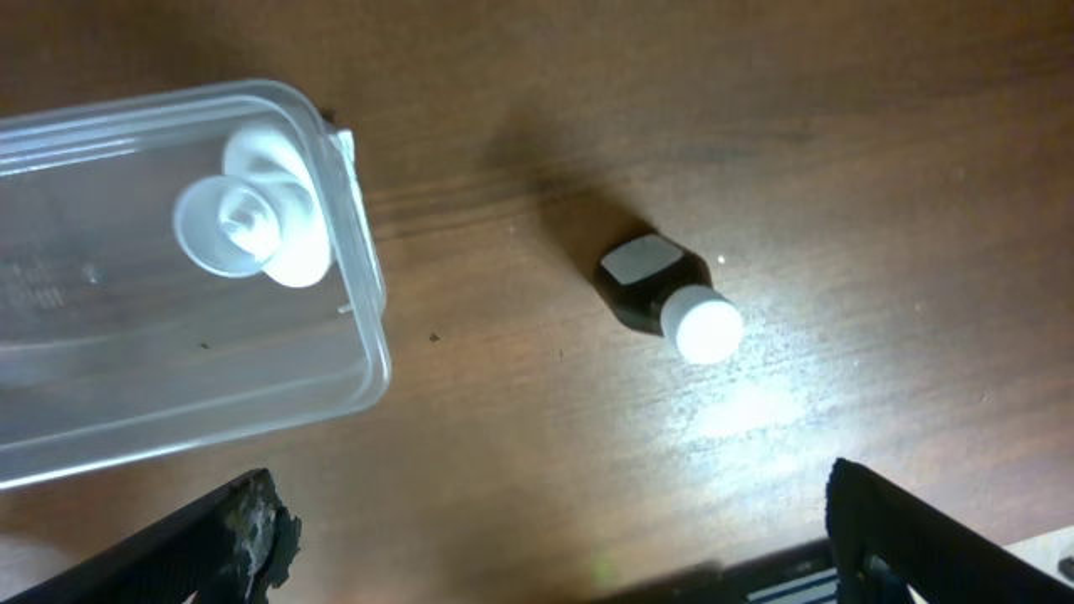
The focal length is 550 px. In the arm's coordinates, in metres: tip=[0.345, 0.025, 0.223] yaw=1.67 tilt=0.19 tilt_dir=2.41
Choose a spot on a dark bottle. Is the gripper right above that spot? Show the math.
Dark bottle: at (650, 277)
Where the gripper would land: (477, 242)
Error right in the picture ≈ 0.081 m
Error up in the picture ≈ -0.006 m
Picture right, in the arm's axes = (cos(yaw), sin(yaw)) = (cos(1.67), sin(1.67)) = (-0.099, 0.995)
Picture up, in the arm's axes = (-sin(yaw), cos(yaw)) = (-0.995, -0.099)
Move = error right × picture right + error up × picture up = 0.081 × (-0.099, 0.995) + (-0.006) × (-0.995, -0.099) = (-0.002, 0.081) m
Goal = tip + move = (0.345, 0.025) + (-0.002, 0.081) = (0.343, 0.106) m
Distance to move = √((-0.002)² + 0.081²) = 0.081 m
Lined up (within 0.02 m)? 0.081 ≥ 0.02, so no
